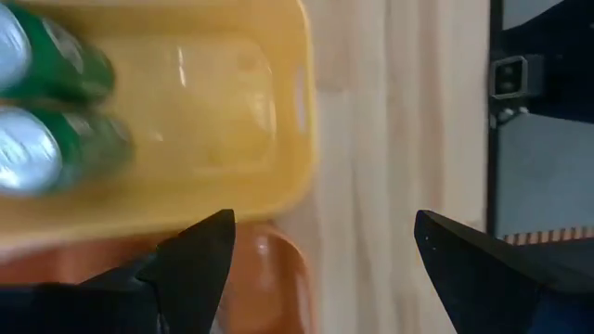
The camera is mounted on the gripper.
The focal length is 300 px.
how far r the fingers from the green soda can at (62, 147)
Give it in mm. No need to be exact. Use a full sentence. Measured at the fingertips, my distance to the green soda can at (62, 147) is 202 mm.
